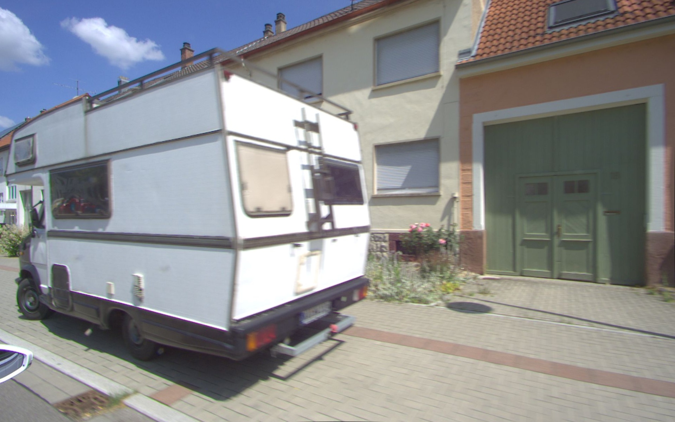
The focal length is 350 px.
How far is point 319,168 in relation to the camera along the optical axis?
11.5ft

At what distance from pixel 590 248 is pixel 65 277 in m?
8.93

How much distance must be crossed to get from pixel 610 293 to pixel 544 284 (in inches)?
42.9

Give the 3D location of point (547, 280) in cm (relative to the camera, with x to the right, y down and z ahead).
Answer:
(454, 131, 746)

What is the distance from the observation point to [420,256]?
7726 mm

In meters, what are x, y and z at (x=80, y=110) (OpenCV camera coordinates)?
(-2.84, -1.13, 3.81)

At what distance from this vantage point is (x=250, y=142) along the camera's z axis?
2708 mm

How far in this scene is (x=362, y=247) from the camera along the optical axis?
4163 millimetres

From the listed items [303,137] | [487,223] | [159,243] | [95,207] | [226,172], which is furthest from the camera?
[487,223]

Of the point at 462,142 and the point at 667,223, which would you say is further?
the point at 462,142

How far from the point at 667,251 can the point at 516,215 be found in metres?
2.57

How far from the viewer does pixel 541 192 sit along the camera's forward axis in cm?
760

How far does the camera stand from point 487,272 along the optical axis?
8.11 m

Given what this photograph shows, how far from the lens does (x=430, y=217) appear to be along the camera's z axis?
28.7ft

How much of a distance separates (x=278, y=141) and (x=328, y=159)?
0.72 metres

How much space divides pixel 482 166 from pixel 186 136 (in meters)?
7.02

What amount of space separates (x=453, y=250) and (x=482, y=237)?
39.3 inches

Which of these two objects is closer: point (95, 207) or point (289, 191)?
point (289, 191)

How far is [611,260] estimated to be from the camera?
22.7ft

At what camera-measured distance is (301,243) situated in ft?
10.4

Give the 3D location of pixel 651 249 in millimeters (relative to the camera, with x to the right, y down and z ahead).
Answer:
(5814, 569, 6407)

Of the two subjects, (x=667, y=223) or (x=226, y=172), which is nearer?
(x=226, y=172)

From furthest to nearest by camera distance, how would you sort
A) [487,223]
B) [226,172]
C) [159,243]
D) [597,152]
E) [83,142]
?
[487,223], [597,152], [83,142], [159,243], [226,172]
